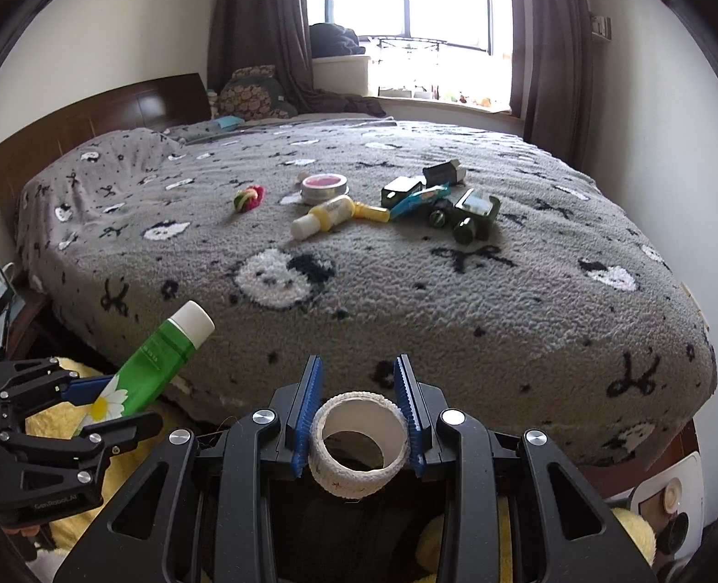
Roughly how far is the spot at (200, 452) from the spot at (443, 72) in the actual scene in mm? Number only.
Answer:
2606
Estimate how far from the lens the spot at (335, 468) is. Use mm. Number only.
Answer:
74
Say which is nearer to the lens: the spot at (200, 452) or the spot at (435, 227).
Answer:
spot at (200, 452)
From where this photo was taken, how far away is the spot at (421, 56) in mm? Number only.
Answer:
1671
